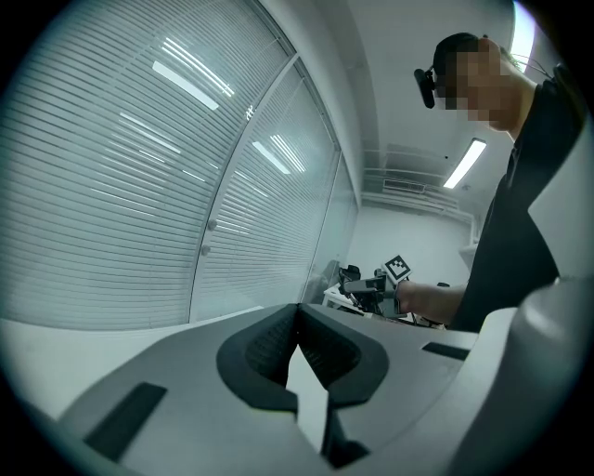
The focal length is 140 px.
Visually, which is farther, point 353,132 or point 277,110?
point 353,132

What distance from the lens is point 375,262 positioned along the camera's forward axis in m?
3.048

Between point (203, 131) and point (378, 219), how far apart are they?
3627mm

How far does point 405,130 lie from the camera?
1.667m

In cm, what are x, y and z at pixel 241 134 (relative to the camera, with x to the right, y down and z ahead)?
(-24.8, -45.5, 50.4)

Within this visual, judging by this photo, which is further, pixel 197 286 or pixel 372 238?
pixel 372 238

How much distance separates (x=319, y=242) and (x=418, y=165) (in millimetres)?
2866

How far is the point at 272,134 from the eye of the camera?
65.2cm

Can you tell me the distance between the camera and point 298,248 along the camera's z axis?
1154mm

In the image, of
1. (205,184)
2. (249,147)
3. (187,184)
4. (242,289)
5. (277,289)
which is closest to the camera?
(187,184)

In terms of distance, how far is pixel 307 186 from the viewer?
1070 millimetres

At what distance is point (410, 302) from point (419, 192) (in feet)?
11.185

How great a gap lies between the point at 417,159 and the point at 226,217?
11.330 feet

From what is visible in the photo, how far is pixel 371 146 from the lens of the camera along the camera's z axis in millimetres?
2264

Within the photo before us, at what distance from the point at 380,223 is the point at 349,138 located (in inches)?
88.69

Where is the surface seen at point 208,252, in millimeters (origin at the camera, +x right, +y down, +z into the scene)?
(-354, 55, 493)

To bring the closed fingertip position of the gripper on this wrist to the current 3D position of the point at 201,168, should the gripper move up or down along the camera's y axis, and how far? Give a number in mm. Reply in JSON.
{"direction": "up", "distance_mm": 307}

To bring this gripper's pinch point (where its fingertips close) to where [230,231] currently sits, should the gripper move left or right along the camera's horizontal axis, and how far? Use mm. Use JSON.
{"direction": "left", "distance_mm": 313}

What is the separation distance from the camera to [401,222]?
2.974 meters

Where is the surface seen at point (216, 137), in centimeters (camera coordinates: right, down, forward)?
(-31.6, -39.1, 42.5)

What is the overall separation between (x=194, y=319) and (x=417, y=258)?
3981 millimetres

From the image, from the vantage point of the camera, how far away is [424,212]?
9.178 feet

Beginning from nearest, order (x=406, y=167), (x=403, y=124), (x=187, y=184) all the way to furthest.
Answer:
(x=187, y=184) < (x=403, y=124) < (x=406, y=167)

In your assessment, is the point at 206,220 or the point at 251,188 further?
the point at 251,188

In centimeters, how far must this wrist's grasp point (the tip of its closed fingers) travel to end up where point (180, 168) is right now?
55.0

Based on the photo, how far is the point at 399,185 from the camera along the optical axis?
2.588 m

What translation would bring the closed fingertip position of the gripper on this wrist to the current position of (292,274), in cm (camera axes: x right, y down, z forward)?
(-5.7, 25.9, 106.3)
